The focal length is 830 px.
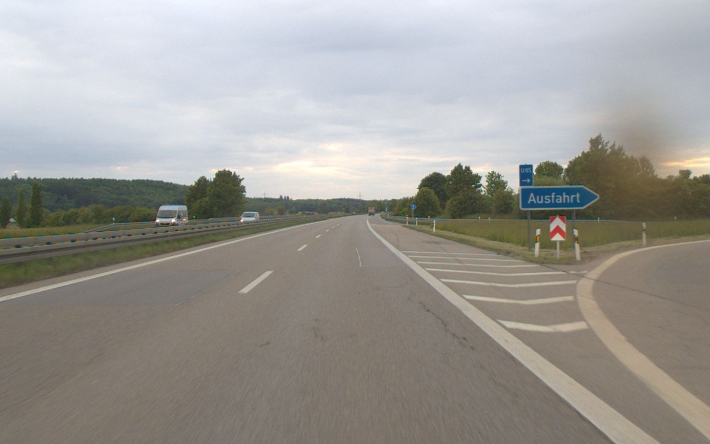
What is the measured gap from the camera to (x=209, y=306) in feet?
43.7

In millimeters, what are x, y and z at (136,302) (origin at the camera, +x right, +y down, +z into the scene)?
(-3654, 1282, 13907)

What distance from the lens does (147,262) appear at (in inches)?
973

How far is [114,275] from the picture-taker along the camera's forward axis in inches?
777

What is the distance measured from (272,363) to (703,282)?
13.4m

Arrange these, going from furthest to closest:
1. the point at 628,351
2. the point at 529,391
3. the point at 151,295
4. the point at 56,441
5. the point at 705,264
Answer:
the point at 705,264 > the point at 151,295 > the point at 628,351 > the point at 529,391 > the point at 56,441

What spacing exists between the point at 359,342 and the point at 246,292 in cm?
631

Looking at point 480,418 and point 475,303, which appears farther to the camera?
point 475,303

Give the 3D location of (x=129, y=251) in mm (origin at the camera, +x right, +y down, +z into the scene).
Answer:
(-7622, 949, 28123)

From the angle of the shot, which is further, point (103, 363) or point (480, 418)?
point (103, 363)

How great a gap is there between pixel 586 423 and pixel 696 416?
3.14ft

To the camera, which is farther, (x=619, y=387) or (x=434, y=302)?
(x=434, y=302)

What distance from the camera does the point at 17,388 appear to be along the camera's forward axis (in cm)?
719

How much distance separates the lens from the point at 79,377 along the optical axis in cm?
756

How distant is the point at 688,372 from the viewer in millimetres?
7862

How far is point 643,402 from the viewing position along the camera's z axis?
6737mm

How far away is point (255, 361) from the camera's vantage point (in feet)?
27.9

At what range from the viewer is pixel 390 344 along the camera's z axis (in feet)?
31.7

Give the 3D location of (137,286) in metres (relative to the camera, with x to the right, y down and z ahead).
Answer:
(-4.40, 1.24, 16.86)

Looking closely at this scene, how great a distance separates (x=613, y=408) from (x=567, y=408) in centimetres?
37

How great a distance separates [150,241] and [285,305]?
60.5ft

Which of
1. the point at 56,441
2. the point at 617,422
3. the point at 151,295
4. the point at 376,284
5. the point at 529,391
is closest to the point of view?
the point at 56,441

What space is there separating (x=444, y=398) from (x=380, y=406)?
0.63 metres
